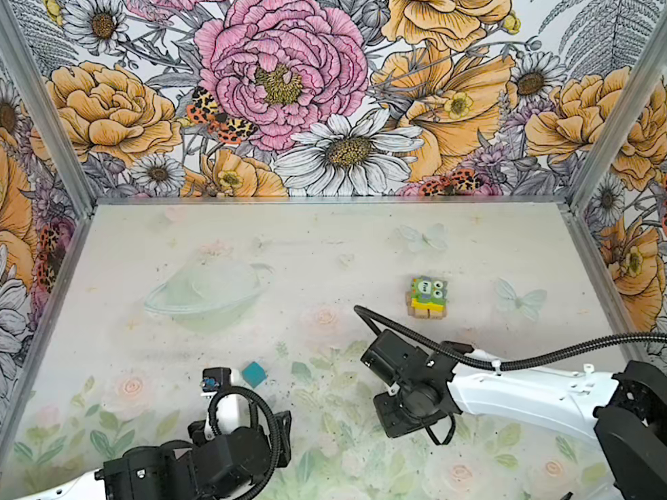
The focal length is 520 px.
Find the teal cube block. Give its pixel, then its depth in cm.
(254, 373), 93.4 cm
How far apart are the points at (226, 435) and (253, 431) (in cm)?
4.2
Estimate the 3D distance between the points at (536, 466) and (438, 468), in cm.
16.3
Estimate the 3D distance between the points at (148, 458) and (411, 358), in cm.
35.5
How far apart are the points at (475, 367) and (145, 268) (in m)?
0.77
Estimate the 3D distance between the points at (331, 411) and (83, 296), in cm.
57.1
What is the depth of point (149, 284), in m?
1.08
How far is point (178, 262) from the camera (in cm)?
112.0
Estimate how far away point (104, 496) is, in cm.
52.2
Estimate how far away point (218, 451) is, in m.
0.55
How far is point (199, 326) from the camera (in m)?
1.02
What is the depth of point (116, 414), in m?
0.90
